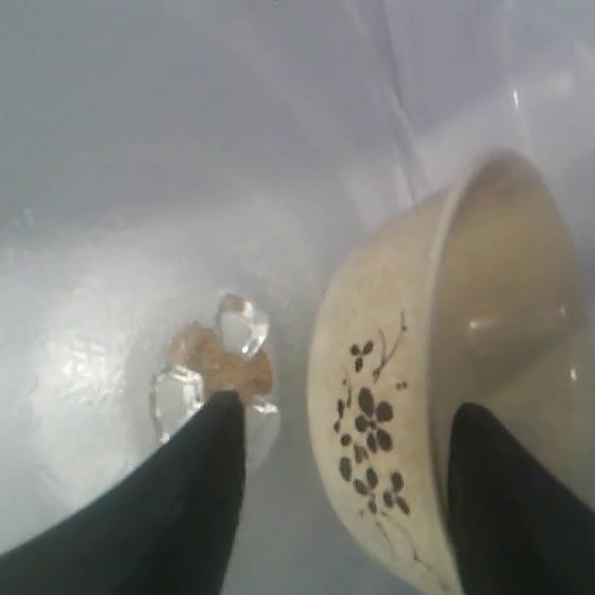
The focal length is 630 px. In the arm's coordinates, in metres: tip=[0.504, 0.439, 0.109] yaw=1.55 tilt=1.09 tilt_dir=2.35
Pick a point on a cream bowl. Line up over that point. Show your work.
Cream bowl: pixel (506, 319)
Where the gripper would land: (348, 447)
Error right in the picture ≈ 0.085 m
Error up in the picture ≈ 0.046 m
Picture right, in the arm's axes = (cos(yaw), sin(yaw)) = (cos(1.55), sin(1.55)) = (0.021, 1.000)
Picture up, in the arm's axes = (-sin(yaw), cos(yaw)) = (-1.000, 0.021)
Move = error right × picture right + error up × picture up = 0.085 × (0.021, 1.000) + 0.046 × (-1.000, 0.021) = (-0.044, 0.086) m
Goal = tip + move = (0.504, 0.439) + (-0.044, 0.086) = (0.460, 0.525) m
Distance to move = √((-0.044)² + 0.086²) = 0.097 m
Lined up to begin with (within 0.02 m)? 0.097 ≥ 0.02, so no
